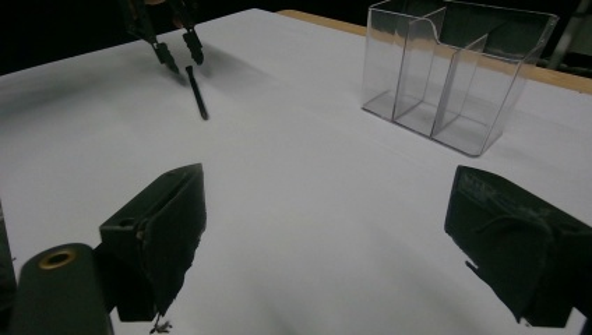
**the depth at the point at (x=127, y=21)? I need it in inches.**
13.6 in

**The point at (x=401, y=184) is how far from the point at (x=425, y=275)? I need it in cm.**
7.8 cm

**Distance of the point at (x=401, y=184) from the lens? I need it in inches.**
9.5 in

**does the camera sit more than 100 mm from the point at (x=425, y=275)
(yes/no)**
Yes

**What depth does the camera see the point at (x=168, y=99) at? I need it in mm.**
371 mm

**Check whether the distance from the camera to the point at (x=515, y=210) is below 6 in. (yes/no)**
Yes

